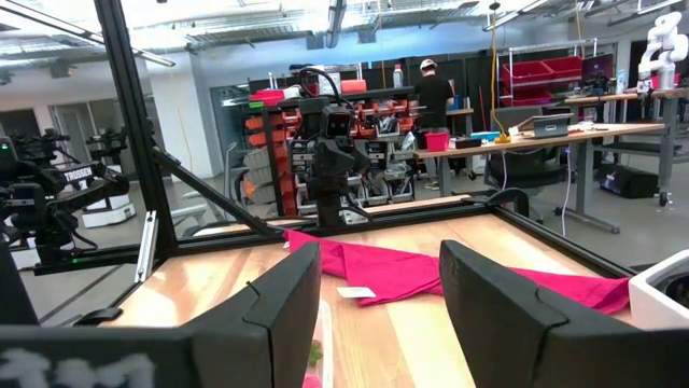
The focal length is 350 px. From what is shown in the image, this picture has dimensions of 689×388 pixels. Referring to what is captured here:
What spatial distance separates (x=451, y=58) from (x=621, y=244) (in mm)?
3618

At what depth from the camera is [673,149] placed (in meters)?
3.035

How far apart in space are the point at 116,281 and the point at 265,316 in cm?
334.5

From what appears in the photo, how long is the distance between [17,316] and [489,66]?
223.81 inches

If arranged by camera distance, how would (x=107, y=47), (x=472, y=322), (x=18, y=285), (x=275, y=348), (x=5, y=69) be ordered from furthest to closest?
(x=5, y=69) → (x=18, y=285) → (x=107, y=47) → (x=472, y=322) → (x=275, y=348)

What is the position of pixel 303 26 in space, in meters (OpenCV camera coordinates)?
(-0.630, -2.518, 5.133)

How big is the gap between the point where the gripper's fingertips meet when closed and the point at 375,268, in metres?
0.471

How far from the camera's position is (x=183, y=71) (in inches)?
202.43

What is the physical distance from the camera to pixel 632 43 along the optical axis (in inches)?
186.63

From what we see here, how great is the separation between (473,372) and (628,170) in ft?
14.172

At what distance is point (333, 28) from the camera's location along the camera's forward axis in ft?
16.638

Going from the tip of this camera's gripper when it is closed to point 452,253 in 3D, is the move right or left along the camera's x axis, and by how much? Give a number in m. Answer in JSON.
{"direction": "right", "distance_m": 0.018}

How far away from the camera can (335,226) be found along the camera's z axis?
0.774 m

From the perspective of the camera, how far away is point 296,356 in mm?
76

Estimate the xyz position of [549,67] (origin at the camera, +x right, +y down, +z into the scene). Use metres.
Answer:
(2.858, -1.802, 4.818)

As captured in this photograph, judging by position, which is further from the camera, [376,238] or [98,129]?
[98,129]

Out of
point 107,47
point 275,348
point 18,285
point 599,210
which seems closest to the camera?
point 275,348

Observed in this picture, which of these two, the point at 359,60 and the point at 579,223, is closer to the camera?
the point at 579,223

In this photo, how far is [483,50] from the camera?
17.175 ft

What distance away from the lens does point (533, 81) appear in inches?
188.08

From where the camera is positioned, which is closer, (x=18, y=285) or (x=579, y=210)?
(x=18, y=285)

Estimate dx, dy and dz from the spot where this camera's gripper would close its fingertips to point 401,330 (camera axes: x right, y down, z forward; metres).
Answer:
(0.056, 0.143, 0.307)

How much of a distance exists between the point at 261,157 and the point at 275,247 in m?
2.172

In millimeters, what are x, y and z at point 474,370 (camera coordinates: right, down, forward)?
(31, 42, 83)

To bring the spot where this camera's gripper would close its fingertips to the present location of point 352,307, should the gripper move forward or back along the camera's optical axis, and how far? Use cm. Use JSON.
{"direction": "forward", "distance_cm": 36.8}

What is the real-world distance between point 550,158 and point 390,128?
1.625 meters

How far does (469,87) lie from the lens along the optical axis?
5.101 meters
